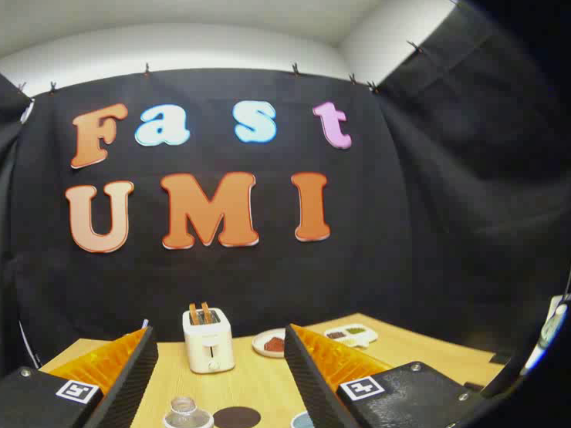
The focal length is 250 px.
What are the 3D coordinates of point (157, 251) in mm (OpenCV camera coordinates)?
(-442, 152, 789)

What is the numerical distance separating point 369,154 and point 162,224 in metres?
1.03

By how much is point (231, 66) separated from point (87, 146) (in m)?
0.93

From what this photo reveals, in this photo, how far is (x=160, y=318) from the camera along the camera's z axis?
29.34 inches

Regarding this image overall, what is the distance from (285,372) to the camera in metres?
0.52

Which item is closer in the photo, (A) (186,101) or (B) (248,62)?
(A) (186,101)

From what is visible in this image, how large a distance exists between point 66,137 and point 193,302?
0.98m

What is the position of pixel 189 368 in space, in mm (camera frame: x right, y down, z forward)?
(-221, 464, 507)

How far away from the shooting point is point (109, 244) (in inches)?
29.03

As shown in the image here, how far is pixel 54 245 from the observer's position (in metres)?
0.65

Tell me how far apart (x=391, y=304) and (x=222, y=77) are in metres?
1.50

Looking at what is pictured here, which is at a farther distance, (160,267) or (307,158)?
(307,158)

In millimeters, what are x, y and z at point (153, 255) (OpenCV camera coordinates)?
(-452, 167, 783)

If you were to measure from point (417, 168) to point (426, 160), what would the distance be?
0.07 meters

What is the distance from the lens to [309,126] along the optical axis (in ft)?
3.70

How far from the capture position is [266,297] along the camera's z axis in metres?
0.89

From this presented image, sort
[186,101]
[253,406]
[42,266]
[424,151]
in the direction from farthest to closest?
[424,151] → [186,101] → [42,266] → [253,406]

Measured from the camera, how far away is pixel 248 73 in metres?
1.11

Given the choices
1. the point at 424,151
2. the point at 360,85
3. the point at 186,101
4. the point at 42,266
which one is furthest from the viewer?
the point at 360,85

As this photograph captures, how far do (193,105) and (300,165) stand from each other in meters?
0.56

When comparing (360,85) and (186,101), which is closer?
(186,101)

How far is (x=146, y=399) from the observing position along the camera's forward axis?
0.34 metres

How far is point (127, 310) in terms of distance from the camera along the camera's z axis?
0.71m
